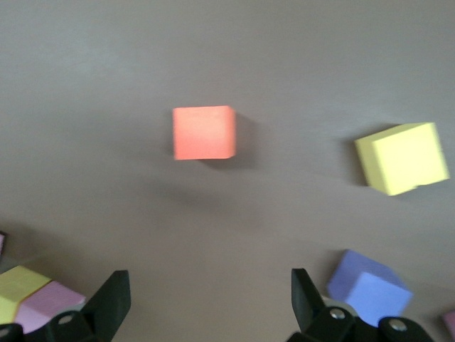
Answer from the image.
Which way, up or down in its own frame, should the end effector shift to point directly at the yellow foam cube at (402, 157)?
up
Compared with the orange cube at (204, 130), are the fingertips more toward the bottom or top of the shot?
bottom
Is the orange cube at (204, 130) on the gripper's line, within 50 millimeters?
no
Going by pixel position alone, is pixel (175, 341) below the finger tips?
yes
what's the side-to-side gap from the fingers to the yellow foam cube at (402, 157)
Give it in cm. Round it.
right: 19 centimeters
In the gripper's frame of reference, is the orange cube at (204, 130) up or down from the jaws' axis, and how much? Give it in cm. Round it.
up: 9 centimeters
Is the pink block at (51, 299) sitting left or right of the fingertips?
left
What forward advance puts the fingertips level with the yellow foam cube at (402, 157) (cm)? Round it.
13 centimeters
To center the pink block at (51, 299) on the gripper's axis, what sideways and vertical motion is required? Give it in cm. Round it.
left: 25 centimeters / down: 15 centimeters
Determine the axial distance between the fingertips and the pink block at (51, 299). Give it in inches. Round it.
9 inches
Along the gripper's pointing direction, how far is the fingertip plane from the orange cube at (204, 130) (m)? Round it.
0.16 meters
